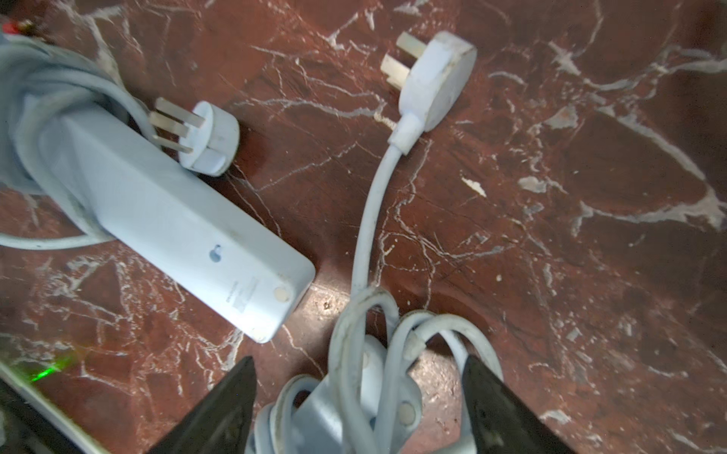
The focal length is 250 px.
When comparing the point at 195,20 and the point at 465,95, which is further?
the point at 195,20

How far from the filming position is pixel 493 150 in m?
0.131

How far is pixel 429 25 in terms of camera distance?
0.132m

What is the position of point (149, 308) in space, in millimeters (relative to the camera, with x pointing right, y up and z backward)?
(-149, -57, -183)

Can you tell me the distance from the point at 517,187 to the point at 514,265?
38 mm

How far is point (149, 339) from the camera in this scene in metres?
0.185

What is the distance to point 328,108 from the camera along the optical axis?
0.480 feet

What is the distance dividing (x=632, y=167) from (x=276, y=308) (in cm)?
18.3

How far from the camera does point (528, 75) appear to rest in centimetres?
12.5

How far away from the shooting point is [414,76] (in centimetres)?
10.7

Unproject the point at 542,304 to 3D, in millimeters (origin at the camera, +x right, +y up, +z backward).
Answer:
(96, -39, -132)

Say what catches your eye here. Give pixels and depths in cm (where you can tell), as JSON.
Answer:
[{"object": "cord", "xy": [349, 333]}, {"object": "plug", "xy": [436, 79], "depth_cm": 10.4}]

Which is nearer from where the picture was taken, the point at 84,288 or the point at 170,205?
the point at 170,205

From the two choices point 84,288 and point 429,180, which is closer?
point 429,180

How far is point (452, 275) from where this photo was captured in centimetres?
14.0

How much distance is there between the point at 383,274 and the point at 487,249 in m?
0.058

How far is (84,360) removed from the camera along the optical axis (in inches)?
7.83

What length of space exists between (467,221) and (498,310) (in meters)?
0.047
